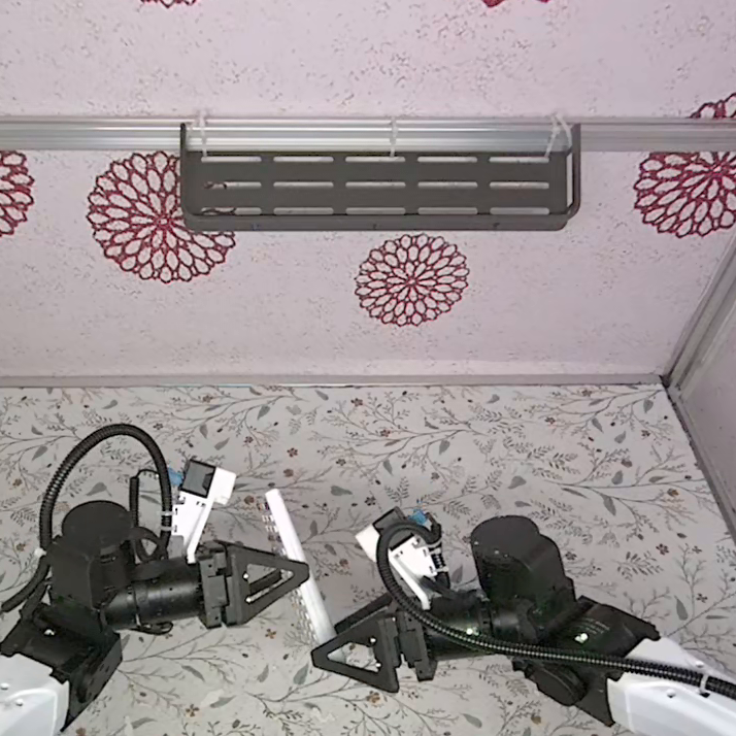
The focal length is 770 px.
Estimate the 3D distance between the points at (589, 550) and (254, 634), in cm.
46.9
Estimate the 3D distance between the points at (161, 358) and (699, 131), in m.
0.81
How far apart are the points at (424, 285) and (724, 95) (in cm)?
43.4
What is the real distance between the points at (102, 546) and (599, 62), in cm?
80.0
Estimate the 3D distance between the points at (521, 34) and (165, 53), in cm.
40.8
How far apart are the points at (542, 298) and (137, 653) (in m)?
0.78
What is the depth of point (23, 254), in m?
1.09
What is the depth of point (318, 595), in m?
0.71
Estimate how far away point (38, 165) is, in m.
0.99
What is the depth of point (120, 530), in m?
0.62
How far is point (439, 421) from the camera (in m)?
1.19
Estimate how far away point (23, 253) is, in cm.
109.5
